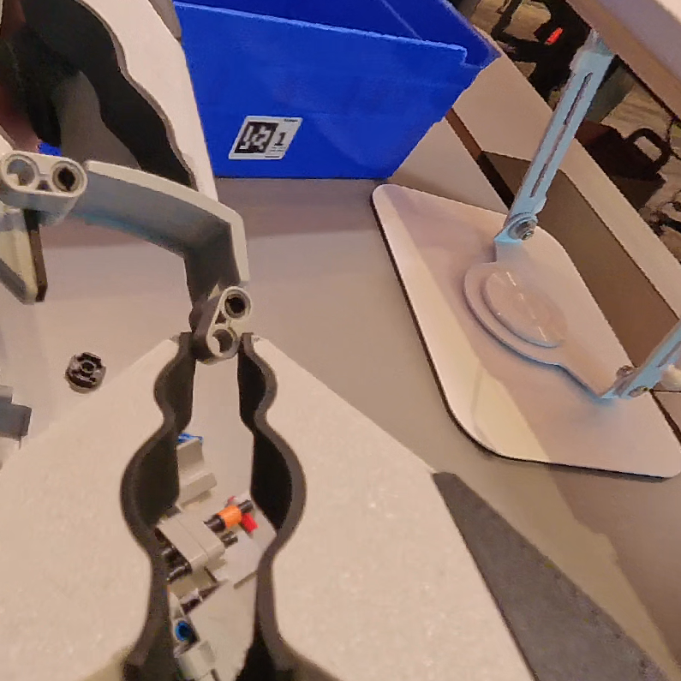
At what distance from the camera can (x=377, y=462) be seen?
9.8cm

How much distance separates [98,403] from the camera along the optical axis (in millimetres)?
103

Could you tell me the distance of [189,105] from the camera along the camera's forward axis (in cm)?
16.9

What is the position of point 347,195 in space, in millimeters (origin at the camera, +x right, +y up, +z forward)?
(-1, 94, 483)

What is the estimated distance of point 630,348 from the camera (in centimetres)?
51.7

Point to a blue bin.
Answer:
[282, 12]

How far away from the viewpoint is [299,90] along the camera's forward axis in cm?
39.9

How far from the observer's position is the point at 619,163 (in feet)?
8.35

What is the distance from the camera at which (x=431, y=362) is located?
404 millimetres

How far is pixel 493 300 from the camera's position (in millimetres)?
455

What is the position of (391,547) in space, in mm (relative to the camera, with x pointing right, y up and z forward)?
(5, -25, 83)

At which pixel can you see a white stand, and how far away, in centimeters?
[549, 385], 43.7 centimeters

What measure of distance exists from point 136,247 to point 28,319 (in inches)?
3.20
